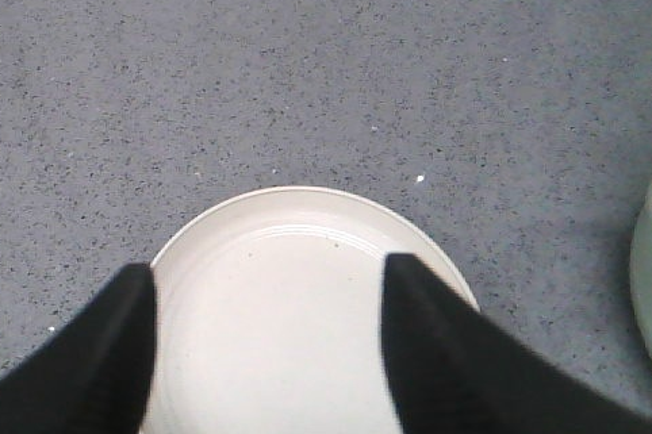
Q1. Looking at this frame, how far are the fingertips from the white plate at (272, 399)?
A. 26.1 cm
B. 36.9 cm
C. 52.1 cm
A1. A

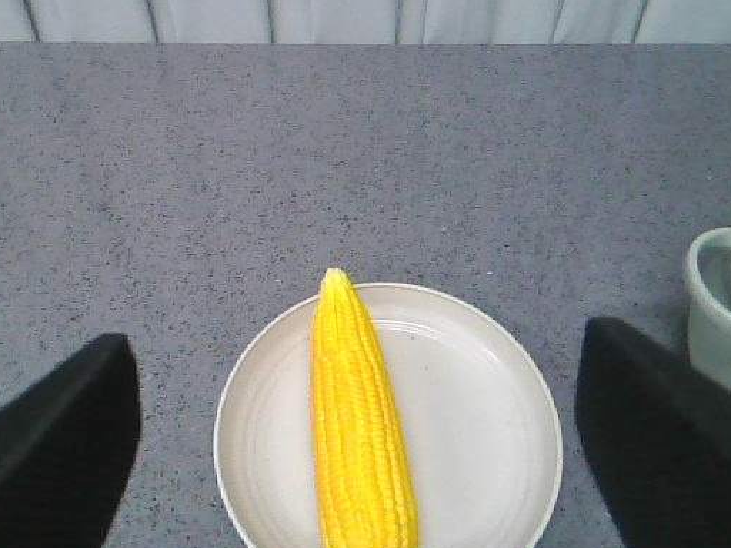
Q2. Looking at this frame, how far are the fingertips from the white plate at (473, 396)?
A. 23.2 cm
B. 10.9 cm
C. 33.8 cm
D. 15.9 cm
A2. C

